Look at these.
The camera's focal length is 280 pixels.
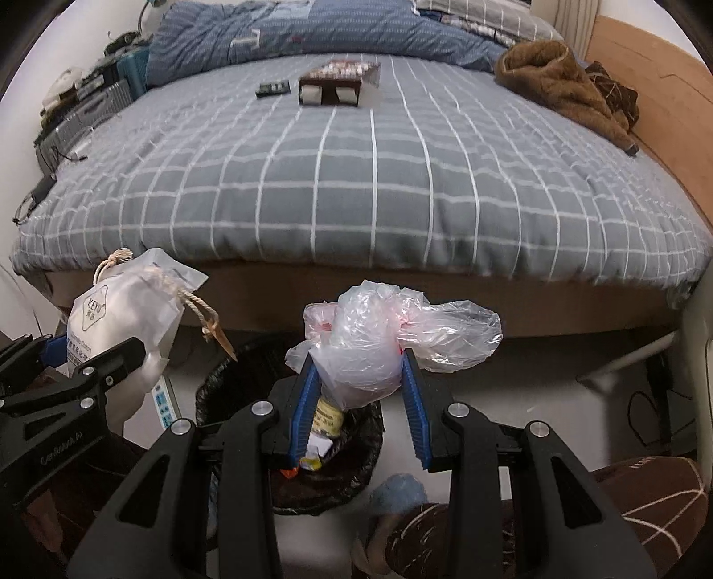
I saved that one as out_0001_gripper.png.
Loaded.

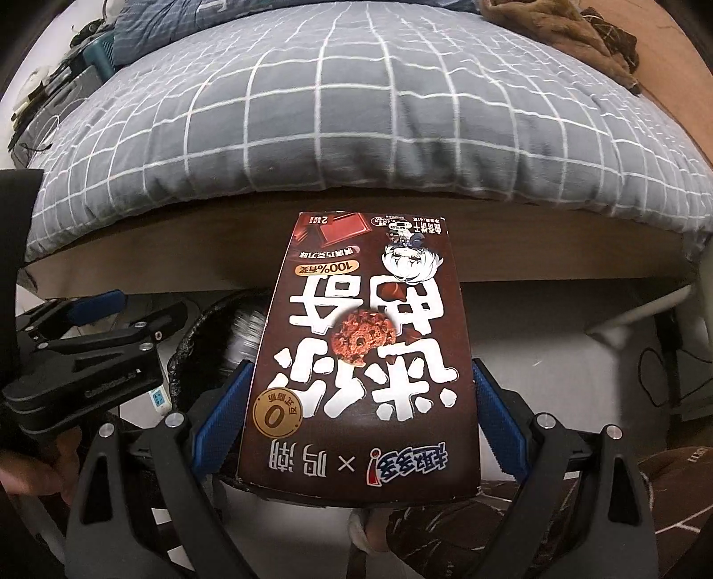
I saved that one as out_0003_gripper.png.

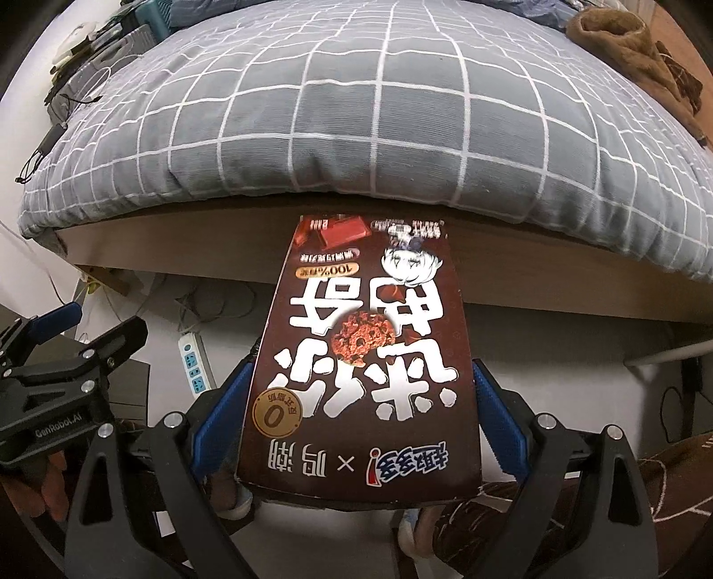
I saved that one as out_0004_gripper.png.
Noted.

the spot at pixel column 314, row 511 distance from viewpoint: 0.439 m
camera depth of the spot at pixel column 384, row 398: 0.097 m
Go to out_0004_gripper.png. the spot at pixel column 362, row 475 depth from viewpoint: 0.078 m
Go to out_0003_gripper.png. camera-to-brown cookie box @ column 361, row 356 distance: 0.107 m
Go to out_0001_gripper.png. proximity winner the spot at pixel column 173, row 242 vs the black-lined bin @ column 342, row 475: the spot at pixel column 173, row 242
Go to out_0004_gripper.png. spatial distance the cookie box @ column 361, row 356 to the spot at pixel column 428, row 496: 0.061 m
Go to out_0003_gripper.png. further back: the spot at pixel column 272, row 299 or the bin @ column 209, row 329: the bin @ column 209, row 329
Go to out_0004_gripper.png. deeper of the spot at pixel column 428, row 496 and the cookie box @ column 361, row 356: the cookie box @ column 361, row 356
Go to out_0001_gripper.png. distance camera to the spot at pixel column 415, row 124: 0.279 m
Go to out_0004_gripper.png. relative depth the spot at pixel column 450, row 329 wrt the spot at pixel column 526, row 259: -0.110 m
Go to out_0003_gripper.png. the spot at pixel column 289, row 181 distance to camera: 0.173 m
